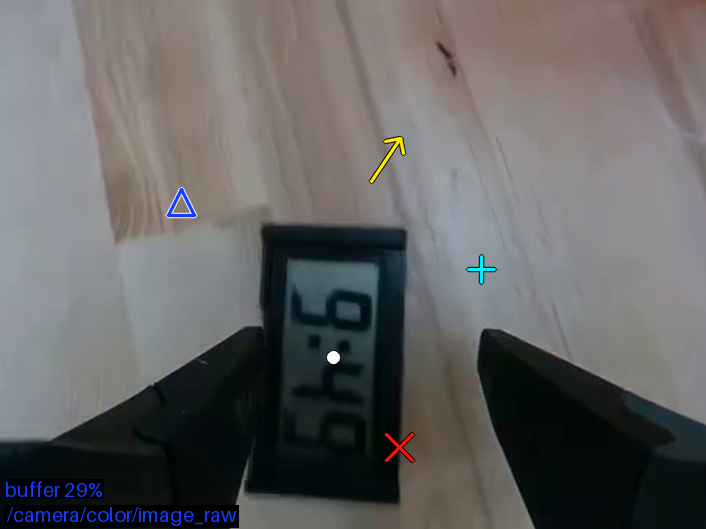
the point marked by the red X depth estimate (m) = 0.109
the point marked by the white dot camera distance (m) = 0.108
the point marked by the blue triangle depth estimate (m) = 0.129
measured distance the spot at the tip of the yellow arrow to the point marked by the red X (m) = 0.079
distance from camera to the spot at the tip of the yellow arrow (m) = 0.132
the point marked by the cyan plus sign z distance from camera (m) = 0.127
